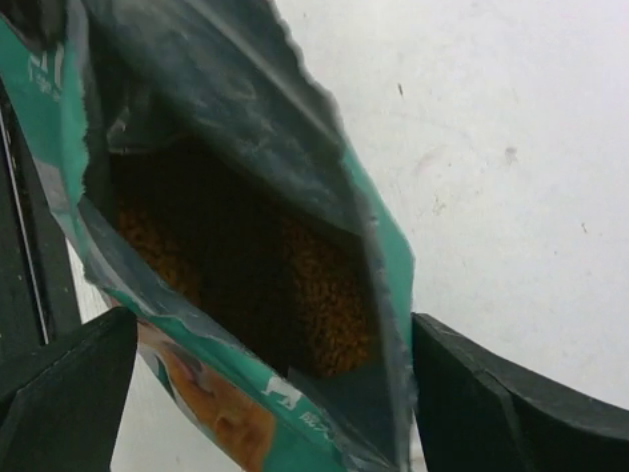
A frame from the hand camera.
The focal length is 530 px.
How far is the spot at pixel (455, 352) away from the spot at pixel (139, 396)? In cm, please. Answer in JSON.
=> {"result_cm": 39.3}
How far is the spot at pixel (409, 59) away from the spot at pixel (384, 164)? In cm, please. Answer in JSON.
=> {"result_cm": 11.8}
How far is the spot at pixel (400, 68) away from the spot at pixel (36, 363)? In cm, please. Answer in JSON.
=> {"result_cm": 51.0}
